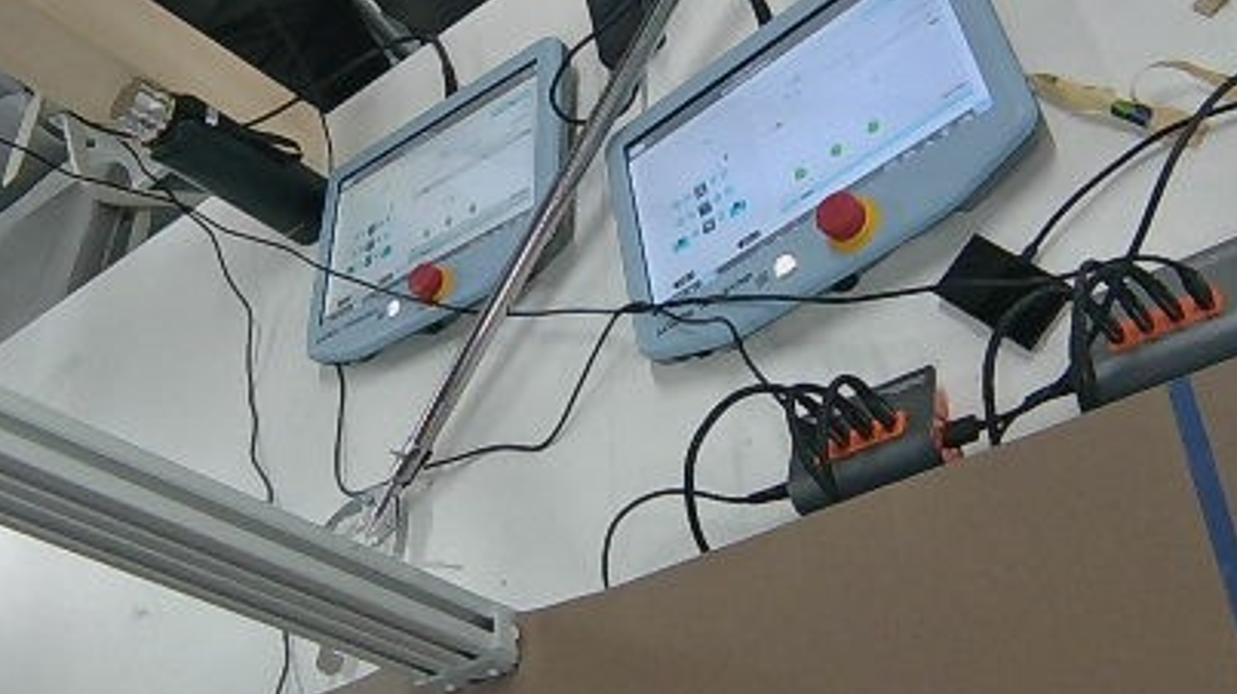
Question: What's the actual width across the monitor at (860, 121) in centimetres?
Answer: 29.2cm

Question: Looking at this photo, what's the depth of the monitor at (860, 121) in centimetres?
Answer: 89.4cm

